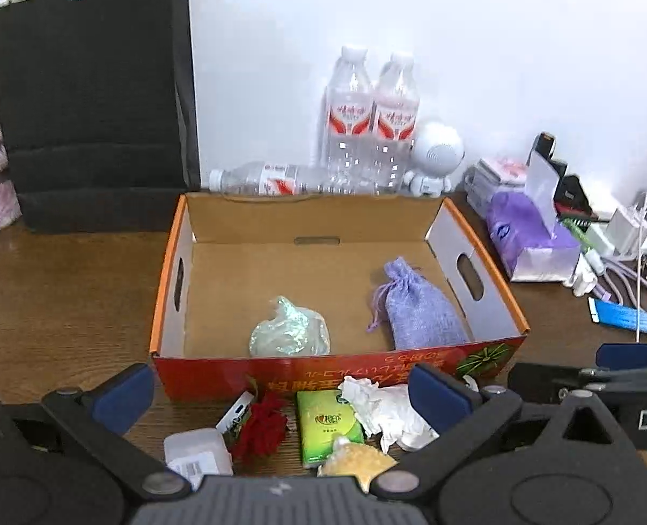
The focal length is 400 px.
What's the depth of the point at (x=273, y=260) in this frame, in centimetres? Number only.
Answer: 46.8
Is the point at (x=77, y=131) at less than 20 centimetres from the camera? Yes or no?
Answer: No.
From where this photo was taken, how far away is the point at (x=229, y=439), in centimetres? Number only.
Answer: 27.1
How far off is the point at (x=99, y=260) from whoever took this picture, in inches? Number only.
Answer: 17.1
